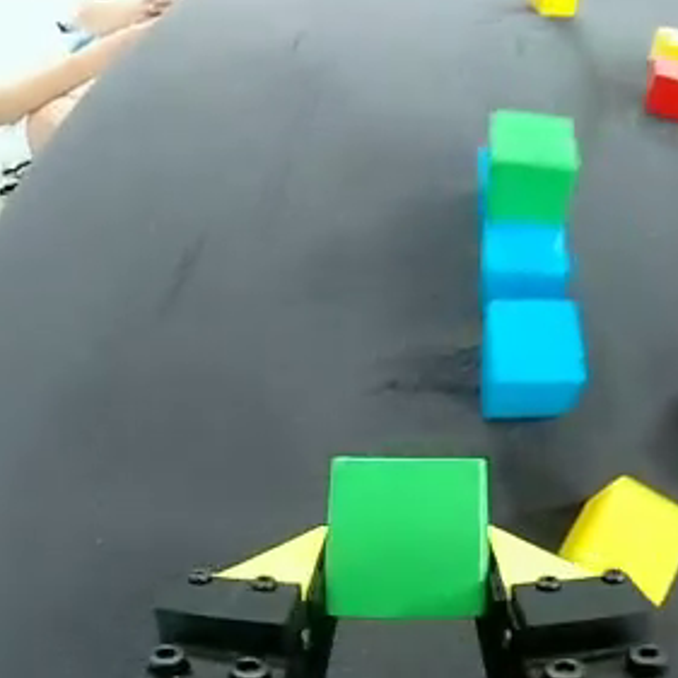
If the yellow cube @ 630,529 gets picked up only if it is not closer to the camera than the green cube @ 406,558, does the yellow cube @ 630,529 get picked up? Answer: yes
If someone wrongly assumed the blue cube @ 534,343 and the green cube @ 406,558 were equally far from the camera, would they overestimate or underestimate how big the blue cube @ 534,343 is compared with the green cube @ 406,558? Answer: underestimate
If the camera swivels sideways, in which direction, left or right, does the yellow cube @ 630,529 get centred before it is lost? Answer: right
Tallying items from right to left across the image, does the green cube @ 406,558 get tallied before the yellow cube @ 630,529? Answer: no
In a mirror-image copy of the picture, is the blue cube @ 534,343 farther left than the green cube @ 406,558? Answer: yes
Would the blue cube @ 534,343 be cut away before the middle if you cropped the photo bit by bit from its left side? Answer: no
